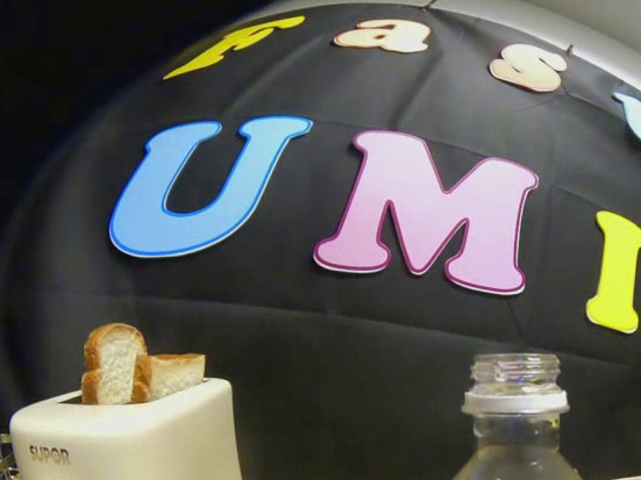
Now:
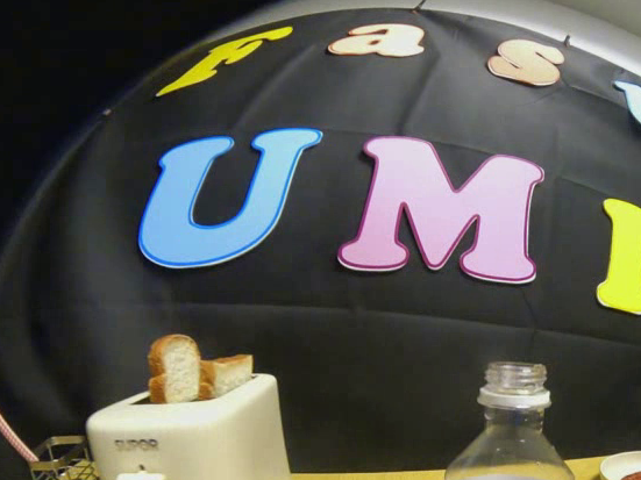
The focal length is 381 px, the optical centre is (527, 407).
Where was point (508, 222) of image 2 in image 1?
[499, 228]
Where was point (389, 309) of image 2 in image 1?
[365, 316]
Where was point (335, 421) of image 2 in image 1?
[302, 438]
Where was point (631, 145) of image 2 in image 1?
[626, 158]
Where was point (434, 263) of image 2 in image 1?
[417, 267]
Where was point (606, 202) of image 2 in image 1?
[599, 214]
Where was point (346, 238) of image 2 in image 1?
[324, 235]
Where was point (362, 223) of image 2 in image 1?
[343, 220]
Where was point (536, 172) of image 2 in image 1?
[530, 178]
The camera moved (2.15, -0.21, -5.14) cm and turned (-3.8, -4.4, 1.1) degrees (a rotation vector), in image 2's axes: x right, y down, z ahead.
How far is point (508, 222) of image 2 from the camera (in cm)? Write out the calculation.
Match in image 1: (499, 228)
Lens distortion: too large to triangulate
Depth ≈ 59.8 cm
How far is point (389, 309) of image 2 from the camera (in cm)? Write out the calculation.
Match in image 1: (365, 316)
Lens distortion: too large to triangulate
Depth ≈ 52.3 cm
